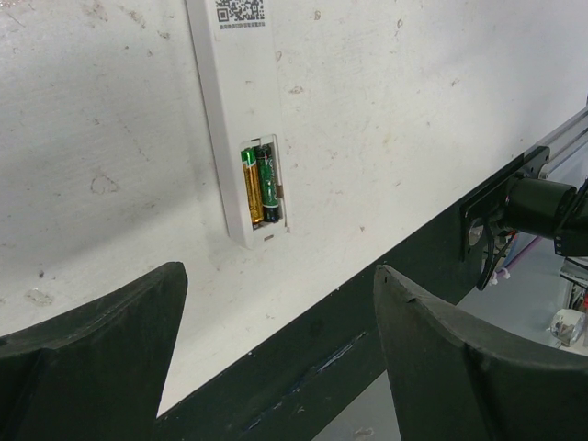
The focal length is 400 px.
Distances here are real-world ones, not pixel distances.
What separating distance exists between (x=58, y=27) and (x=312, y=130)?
0.15 metres

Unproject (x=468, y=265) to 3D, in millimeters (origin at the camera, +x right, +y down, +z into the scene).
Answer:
(199, 52, 454)

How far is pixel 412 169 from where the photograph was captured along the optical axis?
0.34 metres

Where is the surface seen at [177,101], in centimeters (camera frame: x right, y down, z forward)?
(-5.7, -5.9, 19.6)

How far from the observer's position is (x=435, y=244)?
0.40m

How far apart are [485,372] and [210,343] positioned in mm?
213

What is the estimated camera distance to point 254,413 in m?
0.29

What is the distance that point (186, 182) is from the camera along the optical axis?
0.693 ft

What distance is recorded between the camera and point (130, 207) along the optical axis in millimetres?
195

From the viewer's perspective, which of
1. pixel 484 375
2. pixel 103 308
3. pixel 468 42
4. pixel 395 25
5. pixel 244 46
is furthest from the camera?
pixel 468 42

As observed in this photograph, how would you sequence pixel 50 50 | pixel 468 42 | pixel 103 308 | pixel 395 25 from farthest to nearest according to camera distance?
pixel 468 42 > pixel 395 25 > pixel 50 50 > pixel 103 308

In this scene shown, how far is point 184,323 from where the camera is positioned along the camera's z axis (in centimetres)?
23.4

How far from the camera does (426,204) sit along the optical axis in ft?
1.20

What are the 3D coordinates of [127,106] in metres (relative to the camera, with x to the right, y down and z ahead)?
(-0.077, -0.052, 0.182)

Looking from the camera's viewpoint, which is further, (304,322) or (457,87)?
(457,87)

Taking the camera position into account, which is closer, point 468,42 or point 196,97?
point 196,97

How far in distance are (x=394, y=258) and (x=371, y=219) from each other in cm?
5.8

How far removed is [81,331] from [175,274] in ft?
0.18

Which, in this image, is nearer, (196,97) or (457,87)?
(196,97)

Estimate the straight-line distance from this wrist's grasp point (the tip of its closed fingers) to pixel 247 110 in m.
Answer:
0.09

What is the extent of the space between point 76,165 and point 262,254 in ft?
0.40

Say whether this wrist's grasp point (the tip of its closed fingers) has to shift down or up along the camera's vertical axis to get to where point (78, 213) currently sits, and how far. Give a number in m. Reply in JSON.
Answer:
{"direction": "up", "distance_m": 0.022}

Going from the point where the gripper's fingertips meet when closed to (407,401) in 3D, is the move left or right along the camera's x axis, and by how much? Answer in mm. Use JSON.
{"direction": "right", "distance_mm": 35}

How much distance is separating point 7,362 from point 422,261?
371 millimetres

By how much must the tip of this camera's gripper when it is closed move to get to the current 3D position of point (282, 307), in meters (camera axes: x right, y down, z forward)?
(-0.003, 0.043, 0.133)

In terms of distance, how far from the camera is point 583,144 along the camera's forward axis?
0.60 meters

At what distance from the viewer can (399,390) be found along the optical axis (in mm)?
111
